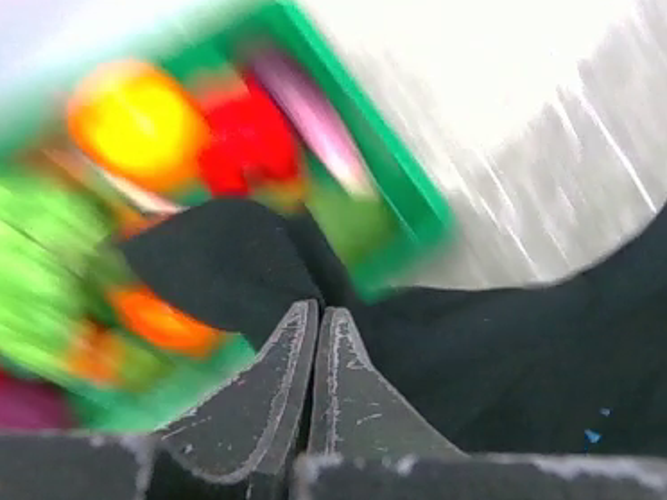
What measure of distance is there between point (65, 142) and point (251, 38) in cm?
15.8

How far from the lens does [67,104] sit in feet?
1.69

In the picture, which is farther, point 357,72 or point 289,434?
point 357,72

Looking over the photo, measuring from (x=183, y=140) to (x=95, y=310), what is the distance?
130mm

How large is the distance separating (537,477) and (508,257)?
0.49 meters

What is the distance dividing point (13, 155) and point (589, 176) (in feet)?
1.40

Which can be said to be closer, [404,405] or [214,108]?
[404,405]

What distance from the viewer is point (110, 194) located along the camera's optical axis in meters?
0.49

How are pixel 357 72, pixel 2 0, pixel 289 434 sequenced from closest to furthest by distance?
1. pixel 289 434
2. pixel 2 0
3. pixel 357 72

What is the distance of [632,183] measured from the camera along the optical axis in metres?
0.53

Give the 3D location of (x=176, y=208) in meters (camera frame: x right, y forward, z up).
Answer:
(-0.112, 0.508, 0.030)

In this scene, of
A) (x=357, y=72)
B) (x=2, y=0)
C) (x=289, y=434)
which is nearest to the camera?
(x=289, y=434)

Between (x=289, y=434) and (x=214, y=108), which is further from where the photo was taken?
(x=214, y=108)

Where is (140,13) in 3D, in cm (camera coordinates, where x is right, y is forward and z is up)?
(-16.0, 58.4, 19.7)

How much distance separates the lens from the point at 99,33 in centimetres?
56.8

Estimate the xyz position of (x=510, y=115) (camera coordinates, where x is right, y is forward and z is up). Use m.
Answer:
(0.140, 0.551, 0.107)

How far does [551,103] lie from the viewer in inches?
21.77

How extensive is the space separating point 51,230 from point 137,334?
0.299 ft

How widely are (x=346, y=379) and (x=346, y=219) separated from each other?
0.36 metres

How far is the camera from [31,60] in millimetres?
539

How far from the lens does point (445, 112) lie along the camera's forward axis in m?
0.55

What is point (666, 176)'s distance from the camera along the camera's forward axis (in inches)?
20.83

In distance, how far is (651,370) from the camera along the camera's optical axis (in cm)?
43.6
